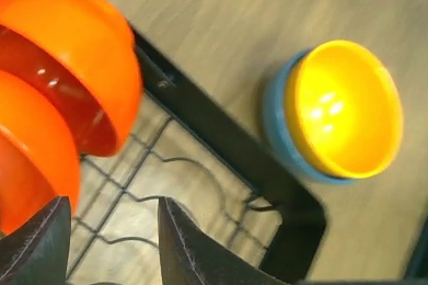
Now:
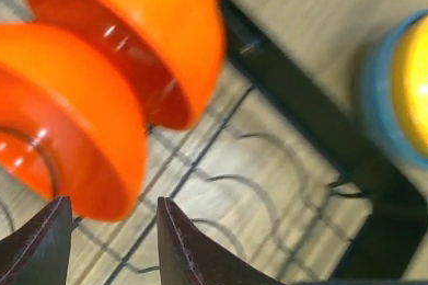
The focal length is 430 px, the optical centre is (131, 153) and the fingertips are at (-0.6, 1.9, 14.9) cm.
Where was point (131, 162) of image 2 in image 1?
[69, 186]
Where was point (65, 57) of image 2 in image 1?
[4, 93]
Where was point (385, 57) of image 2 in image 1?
[280, 89]
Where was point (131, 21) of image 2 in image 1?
[62, 61]
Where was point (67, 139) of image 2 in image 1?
[8, 169]
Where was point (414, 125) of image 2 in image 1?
[309, 145]
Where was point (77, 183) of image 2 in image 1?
[17, 209]
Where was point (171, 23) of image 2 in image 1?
[96, 63]
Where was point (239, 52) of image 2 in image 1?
[156, 86]
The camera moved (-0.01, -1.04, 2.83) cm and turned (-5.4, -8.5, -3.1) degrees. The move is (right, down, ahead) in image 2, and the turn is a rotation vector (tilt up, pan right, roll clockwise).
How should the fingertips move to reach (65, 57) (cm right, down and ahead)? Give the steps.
Same point in image 1: (4, 93)
Lens distortion: small, but the point shifts too little to triangulate reliably
Estimated depth: about 16.9 cm
Right of the camera = (x - centre x) * depth / focal length = (65 - 131) * 16.9 / 430 = -2.6 cm
Down from the camera = (y - centre y) * depth / focal length = (57 - 153) * 16.9 / 430 = -3.8 cm
Offset = (right, down, depth) - fingertips = (-2.6, -3.8, 16.9) - (-0.6, 1.9, 14.9) = (-2.0, -5.7, 2.0) cm
Is that point where the fingertips would close? no
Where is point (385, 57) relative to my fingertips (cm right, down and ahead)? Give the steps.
Same point in image 1: (280, 89)
Lens distortion: small, but the point shifts too little to triangulate reliably
Estimated depth: about 28.5 cm
Right of the camera: about 17.1 cm
Down from the camera: about -6.4 cm
Offset = (right, down, depth) - fingertips = (17.1, -6.4, 28.5) - (-0.6, 1.9, 14.9) = (17.7, -8.3, 13.6) cm
Is that point where the fingertips would close? no
